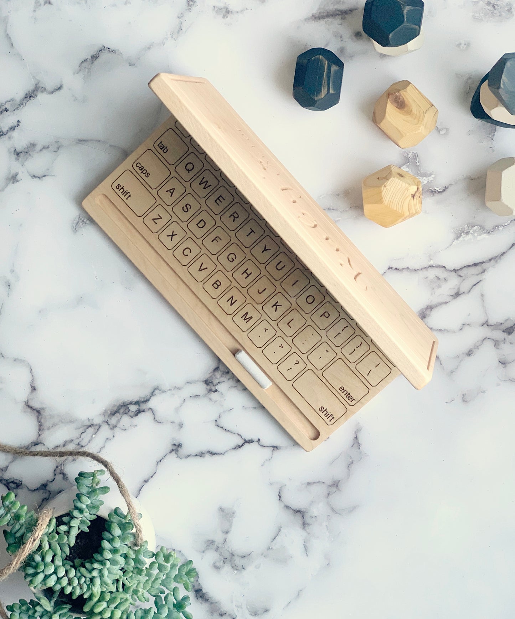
Between the wooden screen lid and the wooden laptop toy, the one that comes first in depth is the wooden screen lid.
From where the picture was taken, the navy blue geometric block at [317, 79] is about 52.3 cm away.
The range from the camera to the spot at pixel [499, 26] is 54.1 cm.
The distance between the camera and the white painted block at [401, 47] comes out to 52.3 cm.
Relative to the camera, the spot at pixel [27, 100] sits at a depth of 54.7 cm.
